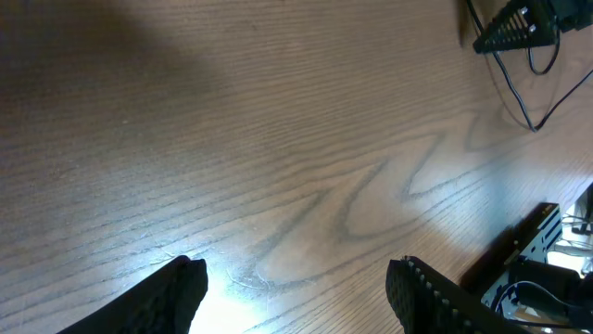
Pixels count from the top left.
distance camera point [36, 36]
Looking through the camera, point [36, 36] is about 16.2 centimeters away.

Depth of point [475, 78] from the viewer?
Point [475, 78] is at a depth of 40.9 centimeters.

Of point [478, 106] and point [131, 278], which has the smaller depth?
Between point [478, 106] and point [131, 278], the lens is nearest to point [131, 278].

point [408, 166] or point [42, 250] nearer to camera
In the comparison between point [408, 166] and point [42, 250], the closer to the camera is point [42, 250].

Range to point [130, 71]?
From the viewpoint of this photo, point [130, 71] is 18.6 centimeters away.

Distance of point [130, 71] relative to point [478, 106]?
The estimated distance from point [130, 71] to point [478, 106] is 42.2 centimeters.

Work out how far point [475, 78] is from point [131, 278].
The actual distance between point [475, 78] and point [131, 278] is close to 45.4 centimeters.

